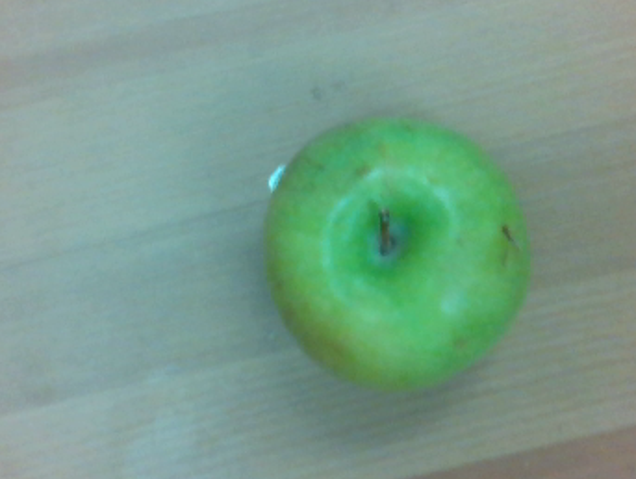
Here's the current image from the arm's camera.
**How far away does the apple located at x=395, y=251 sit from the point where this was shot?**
Roughly 273 mm.

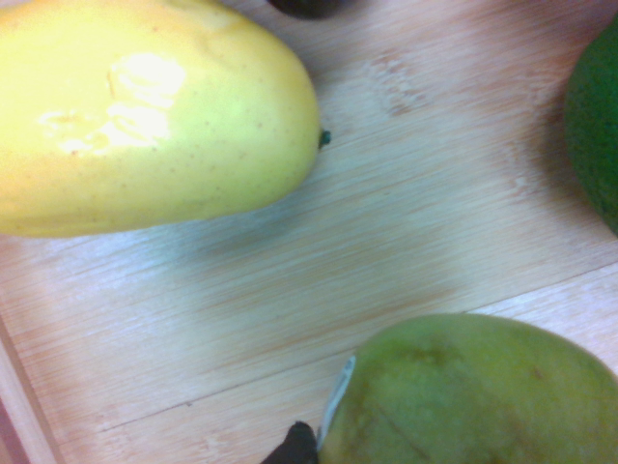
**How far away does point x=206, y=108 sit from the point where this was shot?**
Roughly 127 mm.

